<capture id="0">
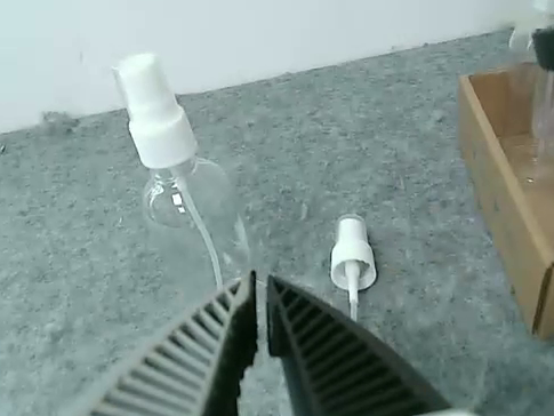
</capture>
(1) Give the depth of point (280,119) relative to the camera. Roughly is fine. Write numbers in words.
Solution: twenty-one inches
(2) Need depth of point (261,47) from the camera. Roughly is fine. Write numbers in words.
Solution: twenty-three inches
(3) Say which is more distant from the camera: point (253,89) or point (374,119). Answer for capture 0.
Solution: point (253,89)
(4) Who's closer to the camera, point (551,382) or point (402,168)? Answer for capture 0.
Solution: point (551,382)
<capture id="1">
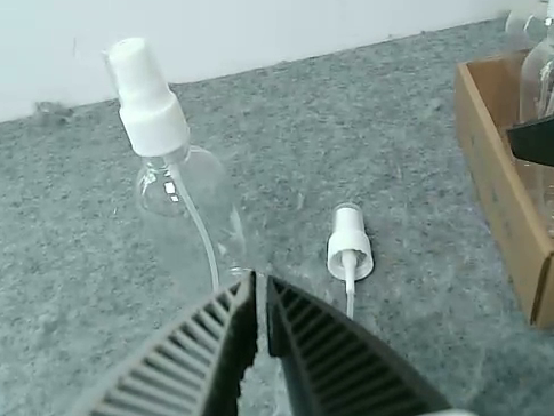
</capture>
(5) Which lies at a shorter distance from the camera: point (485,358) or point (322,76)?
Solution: point (485,358)
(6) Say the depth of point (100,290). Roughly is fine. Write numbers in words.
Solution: fifteen inches
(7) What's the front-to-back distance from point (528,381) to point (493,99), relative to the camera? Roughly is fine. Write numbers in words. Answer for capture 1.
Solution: five inches
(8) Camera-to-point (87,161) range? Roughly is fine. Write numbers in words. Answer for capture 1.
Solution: twenty inches
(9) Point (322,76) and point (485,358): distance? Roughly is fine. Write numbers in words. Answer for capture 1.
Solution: fourteen inches
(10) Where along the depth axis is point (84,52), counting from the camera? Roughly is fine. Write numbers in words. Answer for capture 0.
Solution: twenty-three inches
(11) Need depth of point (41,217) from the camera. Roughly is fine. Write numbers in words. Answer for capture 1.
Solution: eighteen inches
